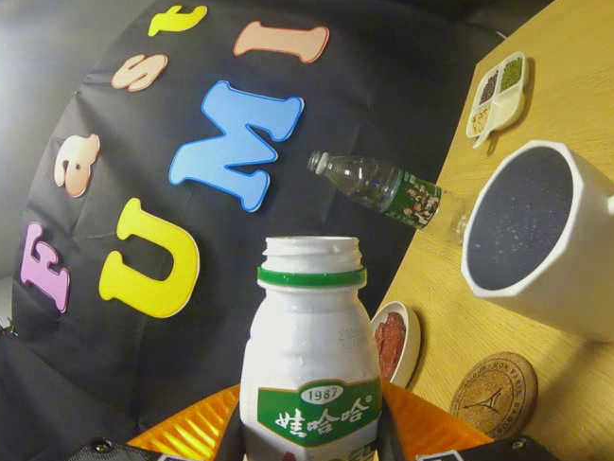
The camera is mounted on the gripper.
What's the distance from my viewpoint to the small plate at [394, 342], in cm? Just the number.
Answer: 28.8
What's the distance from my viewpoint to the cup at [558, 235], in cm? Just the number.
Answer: 6.3
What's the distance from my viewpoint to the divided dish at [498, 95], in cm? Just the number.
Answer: 34.6
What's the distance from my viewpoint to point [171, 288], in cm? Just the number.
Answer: 76.8
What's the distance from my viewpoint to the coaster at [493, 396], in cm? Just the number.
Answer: 13.2
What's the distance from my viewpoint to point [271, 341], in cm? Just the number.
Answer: 9.4
